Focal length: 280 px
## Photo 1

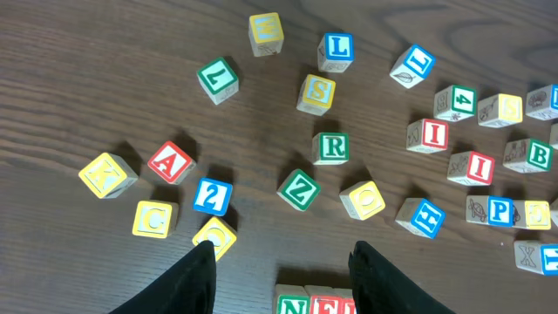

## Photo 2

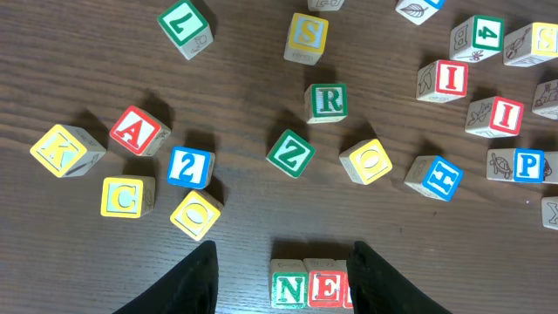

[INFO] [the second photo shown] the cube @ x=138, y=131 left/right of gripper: left
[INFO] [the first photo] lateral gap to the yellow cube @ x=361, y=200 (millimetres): right 79
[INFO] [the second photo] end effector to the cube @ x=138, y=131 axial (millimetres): 133
